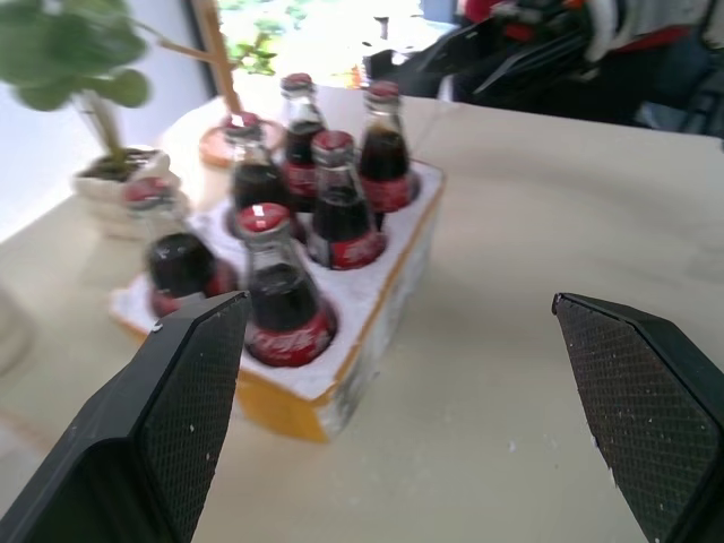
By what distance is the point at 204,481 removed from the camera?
0.240 ft

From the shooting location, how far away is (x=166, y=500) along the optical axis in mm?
62

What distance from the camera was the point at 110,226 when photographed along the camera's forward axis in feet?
1.79

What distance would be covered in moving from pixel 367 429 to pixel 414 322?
0.361ft

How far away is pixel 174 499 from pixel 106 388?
0.062 feet

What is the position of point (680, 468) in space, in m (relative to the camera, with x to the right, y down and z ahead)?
(0.045, 0.028, 0.063)

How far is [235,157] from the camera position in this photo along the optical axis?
34.9 centimetres

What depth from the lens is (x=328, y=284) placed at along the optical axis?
1.067 ft

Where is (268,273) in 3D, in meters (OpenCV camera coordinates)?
(-0.054, 0.000, 0.264)

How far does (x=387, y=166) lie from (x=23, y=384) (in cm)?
37.3

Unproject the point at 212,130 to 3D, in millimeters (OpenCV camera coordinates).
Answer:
(-230, -220, 689)

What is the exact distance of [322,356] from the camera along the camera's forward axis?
28.1cm

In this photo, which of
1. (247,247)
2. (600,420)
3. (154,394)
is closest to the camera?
(154,394)

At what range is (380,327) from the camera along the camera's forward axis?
1.105 feet

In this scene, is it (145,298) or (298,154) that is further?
(298,154)

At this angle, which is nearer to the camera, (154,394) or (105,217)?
(154,394)

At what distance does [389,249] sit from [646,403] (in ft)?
0.90

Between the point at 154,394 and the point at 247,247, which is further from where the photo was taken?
the point at 247,247

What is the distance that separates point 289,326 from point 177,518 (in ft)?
0.71

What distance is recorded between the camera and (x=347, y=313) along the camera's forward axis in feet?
0.99

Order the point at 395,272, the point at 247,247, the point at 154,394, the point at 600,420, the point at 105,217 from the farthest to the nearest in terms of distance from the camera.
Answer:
1. the point at 105,217
2. the point at 395,272
3. the point at 247,247
4. the point at 600,420
5. the point at 154,394

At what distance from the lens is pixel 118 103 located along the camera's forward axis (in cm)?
45.0

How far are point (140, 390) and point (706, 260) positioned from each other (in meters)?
0.54
